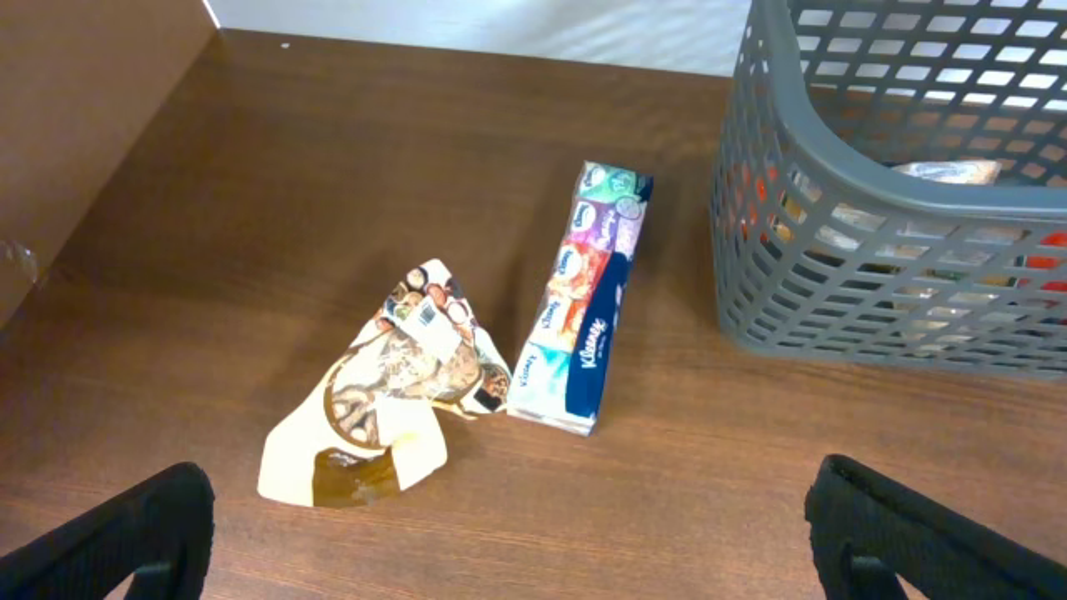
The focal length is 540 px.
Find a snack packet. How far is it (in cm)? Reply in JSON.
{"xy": [354, 447], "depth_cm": 42.5}
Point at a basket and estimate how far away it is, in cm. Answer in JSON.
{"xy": [894, 235], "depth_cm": 29.4}
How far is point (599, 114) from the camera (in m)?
0.668
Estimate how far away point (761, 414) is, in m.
0.482
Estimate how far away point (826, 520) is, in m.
0.095
